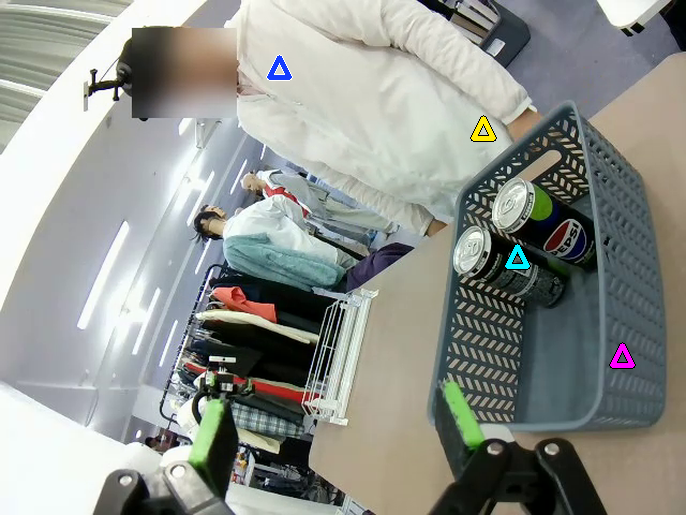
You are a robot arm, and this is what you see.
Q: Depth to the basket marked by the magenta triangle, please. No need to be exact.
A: about 25 cm
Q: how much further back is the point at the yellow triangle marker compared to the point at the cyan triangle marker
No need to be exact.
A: about 23 cm
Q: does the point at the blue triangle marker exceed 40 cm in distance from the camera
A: yes
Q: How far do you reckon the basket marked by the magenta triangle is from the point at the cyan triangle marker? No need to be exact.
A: about 19 cm
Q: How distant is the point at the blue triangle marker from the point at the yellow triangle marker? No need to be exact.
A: about 39 cm
